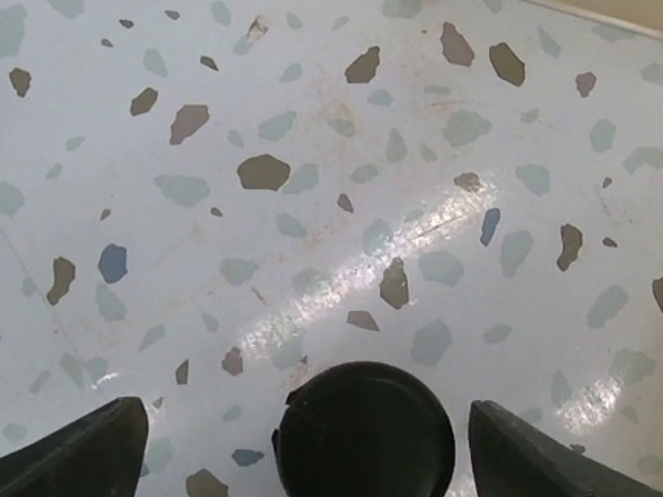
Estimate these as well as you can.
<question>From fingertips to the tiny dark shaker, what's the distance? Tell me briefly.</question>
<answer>Roughly 2.1 cm.</answer>
